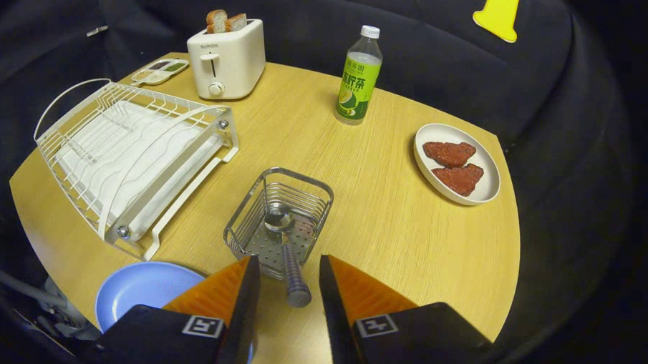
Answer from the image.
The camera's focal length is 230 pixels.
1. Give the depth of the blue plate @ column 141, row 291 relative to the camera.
18.4 centimeters
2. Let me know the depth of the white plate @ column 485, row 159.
39.7 centimeters
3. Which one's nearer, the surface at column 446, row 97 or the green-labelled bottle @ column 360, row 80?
the green-labelled bottle @ column 360, row 80
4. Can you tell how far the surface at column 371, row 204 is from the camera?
32.2 centimeters
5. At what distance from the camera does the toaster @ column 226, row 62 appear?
34.5 centimeters
